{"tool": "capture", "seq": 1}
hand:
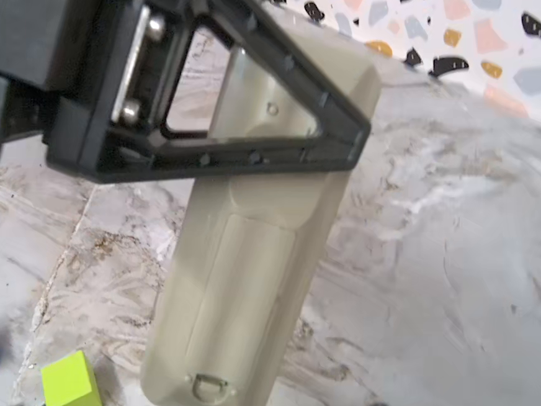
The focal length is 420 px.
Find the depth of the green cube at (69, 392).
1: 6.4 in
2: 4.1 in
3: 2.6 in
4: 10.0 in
4
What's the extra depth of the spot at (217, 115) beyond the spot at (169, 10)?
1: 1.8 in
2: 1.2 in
2
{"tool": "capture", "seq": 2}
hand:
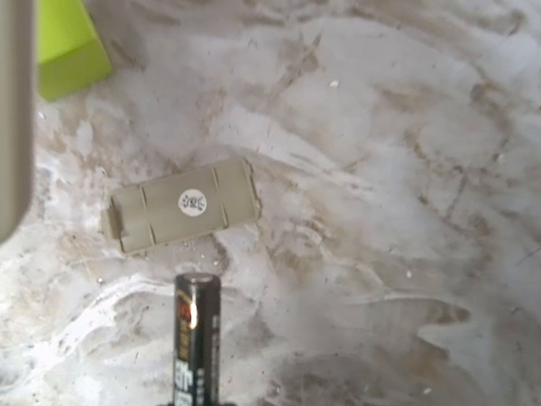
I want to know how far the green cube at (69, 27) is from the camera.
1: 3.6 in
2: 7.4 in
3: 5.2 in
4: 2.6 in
3
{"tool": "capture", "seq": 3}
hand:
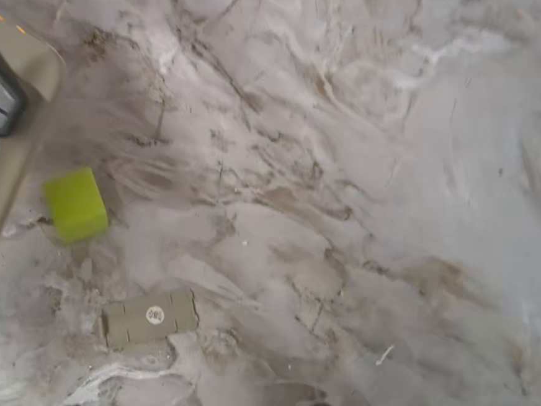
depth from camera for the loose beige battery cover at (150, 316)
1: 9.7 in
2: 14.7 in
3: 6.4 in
1
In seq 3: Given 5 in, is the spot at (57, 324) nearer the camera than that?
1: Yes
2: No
2
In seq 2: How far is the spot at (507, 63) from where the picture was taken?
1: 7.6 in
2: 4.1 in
1
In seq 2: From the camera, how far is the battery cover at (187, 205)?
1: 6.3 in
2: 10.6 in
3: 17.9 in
1
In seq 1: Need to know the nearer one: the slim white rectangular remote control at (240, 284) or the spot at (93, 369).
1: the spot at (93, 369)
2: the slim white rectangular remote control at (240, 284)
2
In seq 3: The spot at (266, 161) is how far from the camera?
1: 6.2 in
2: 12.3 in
2
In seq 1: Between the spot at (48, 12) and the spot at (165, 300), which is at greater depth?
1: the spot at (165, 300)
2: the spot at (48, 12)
1
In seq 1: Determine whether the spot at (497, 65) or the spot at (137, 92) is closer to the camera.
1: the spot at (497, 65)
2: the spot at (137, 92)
2
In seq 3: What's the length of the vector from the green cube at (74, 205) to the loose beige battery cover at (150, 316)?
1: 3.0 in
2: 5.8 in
1
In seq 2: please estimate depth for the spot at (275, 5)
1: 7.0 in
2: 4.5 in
1
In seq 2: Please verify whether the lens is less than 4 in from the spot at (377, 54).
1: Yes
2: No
2
